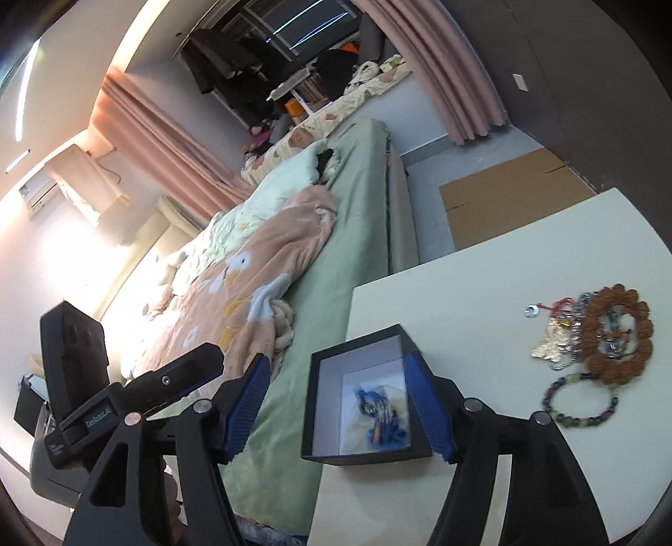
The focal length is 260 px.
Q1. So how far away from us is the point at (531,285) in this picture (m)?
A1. Roughly 0.213 metres.

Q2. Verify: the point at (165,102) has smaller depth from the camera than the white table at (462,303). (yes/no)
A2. no

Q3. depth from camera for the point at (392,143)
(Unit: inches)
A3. The point at (392,143) sits about 58.4 inches away.

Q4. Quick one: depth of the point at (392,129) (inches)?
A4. It's 55.9 inches away.

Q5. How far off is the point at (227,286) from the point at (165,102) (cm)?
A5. About 218.9 centimetres.

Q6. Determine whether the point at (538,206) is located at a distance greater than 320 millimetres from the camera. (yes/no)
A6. yes

